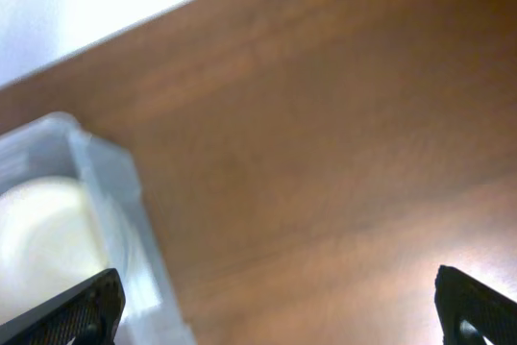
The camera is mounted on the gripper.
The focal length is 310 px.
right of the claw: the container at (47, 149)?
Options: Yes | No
No
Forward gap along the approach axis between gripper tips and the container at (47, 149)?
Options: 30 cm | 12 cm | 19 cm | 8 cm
30 cm
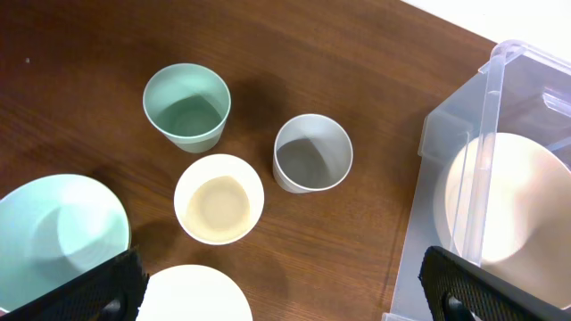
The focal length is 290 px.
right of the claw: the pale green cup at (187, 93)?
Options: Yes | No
No
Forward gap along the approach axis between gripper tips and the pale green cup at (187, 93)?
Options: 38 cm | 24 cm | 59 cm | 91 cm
24 cm
